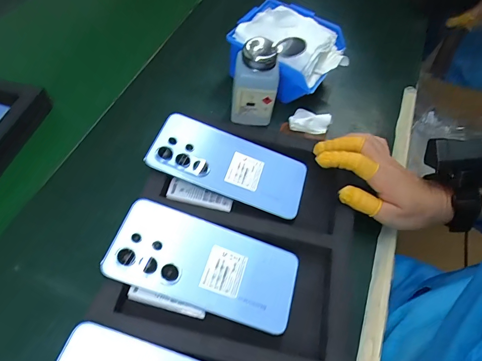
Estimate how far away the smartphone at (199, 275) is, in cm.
30.8
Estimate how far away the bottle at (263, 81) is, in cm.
40.4
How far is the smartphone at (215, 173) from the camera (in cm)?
37.1
